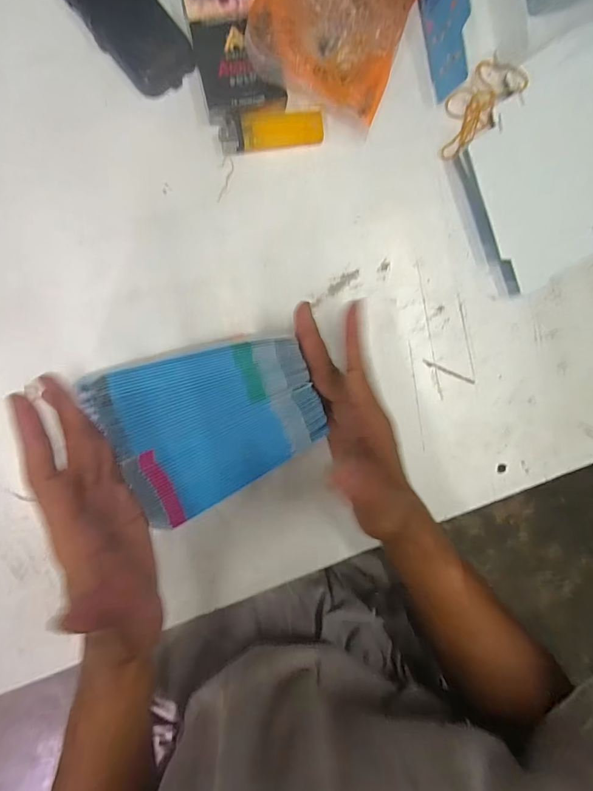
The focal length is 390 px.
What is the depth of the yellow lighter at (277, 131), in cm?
30.2
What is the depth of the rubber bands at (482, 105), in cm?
31.9
